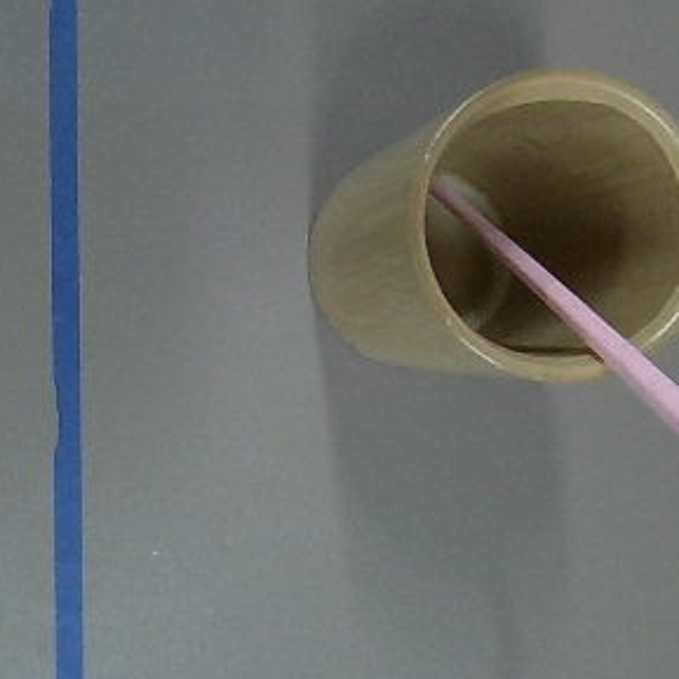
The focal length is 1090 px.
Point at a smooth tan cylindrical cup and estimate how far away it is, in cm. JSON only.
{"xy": [576, 163], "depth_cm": 32.9}
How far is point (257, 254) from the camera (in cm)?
40.2
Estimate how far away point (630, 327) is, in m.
0.294
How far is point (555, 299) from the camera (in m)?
0.287
